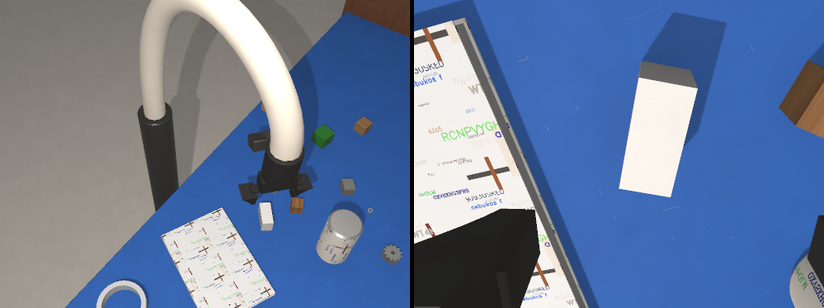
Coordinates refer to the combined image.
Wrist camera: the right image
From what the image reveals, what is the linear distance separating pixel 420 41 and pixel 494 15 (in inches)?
1.32

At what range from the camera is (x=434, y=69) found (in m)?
0.178

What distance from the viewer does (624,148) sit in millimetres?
201

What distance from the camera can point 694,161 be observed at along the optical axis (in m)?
0.201

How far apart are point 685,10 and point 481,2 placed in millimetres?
91

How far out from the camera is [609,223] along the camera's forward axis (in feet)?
0.728

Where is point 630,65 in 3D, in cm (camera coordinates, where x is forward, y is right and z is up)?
(18.3, 0.6, 4.2)

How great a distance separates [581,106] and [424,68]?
7.1 cm

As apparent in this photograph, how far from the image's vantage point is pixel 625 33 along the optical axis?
177 millimetres

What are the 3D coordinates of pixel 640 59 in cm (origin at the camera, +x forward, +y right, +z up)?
(18.1, 1.0, 4.4)

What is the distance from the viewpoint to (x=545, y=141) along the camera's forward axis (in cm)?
20.3

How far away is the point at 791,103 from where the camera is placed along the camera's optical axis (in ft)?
0.570

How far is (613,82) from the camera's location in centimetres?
18.7

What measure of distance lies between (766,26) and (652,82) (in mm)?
63

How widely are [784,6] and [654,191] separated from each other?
99 mm

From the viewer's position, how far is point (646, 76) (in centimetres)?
15.6

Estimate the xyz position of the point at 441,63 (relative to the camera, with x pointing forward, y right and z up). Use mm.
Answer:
(177, -79, 40)
